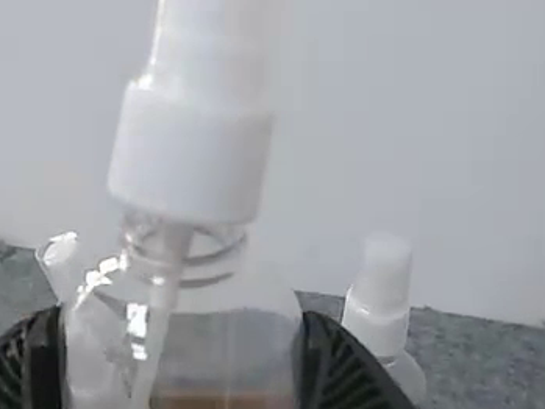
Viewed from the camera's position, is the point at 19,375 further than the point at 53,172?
No

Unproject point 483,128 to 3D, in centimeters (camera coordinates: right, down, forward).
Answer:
(11.4, -4.1, 39.4)

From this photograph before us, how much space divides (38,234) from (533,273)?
13.63 inches

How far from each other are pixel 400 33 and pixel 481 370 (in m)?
0.187

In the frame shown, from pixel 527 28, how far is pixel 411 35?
0.056m

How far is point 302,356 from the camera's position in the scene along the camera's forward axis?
0.124 metres

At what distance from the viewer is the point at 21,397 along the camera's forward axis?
0.102 meters

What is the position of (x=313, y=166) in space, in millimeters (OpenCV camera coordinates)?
(25, -24, 439)

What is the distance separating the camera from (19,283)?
50.1cm

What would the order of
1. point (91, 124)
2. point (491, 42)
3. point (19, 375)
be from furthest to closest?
point (91, 124), point (491, 42), point (19, 375)

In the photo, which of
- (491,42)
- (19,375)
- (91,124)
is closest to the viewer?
(19,375)

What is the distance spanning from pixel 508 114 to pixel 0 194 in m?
0.359

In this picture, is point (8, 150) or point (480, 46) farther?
point (8, 150)

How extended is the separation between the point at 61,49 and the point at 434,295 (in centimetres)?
28.8

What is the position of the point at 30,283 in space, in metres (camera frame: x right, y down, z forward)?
(-0.176, 0.058, 0.500)

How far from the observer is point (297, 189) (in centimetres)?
45.0

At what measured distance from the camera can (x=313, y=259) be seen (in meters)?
0.471

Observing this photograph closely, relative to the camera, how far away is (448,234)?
16.86 inches

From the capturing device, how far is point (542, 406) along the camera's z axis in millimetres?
371

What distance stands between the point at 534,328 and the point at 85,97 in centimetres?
31.5

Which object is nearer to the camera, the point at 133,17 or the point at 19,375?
the point at 19,375

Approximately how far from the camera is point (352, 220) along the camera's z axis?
44.6 centimetres

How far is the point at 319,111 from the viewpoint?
0.420 meters
